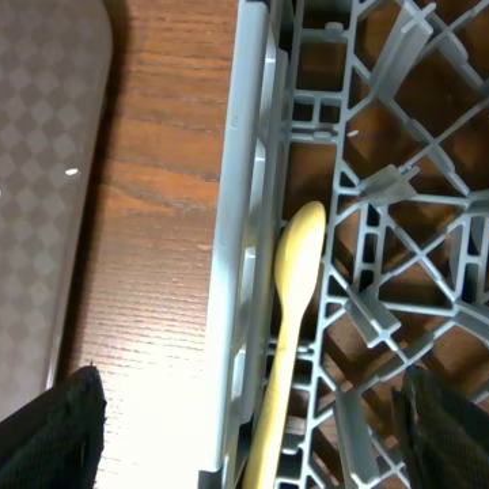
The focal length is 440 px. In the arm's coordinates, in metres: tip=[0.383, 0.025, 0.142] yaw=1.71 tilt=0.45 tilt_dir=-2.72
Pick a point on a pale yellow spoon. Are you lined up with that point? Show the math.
Pale yellow spoon: at (300, 243)
Going straight down, the gripper lands at: (278, 313)
Error right in the picture ~ 0.011 m
Error up in the picture ~ 0.035 m
Picture right, in the arm's axes = (cos(yaw), sin(yaw)) = (cos(1.71), sin(1.71)) = (-0.139, 0.990)
Picture up, in the arm's axes = (-sin(yaw), cos(yaw)) = (-0.990, -0.139)
Move = error right * picture right + error up * picture up = 0.011 * (-0.139, 0.990) + 0.035 * (-0.990, -0.139) = (-0.036, 0.006) m
New position = tip + move = (0.383, 0.025) + (-0.036, 0.006) = (0.347, 0.031) m
Length of the move = sqrt((-0.036)**2 + 0.006**2) = 0.036 m
Lined up (within 0.02 m)? 0.036 >= 0.02, so no
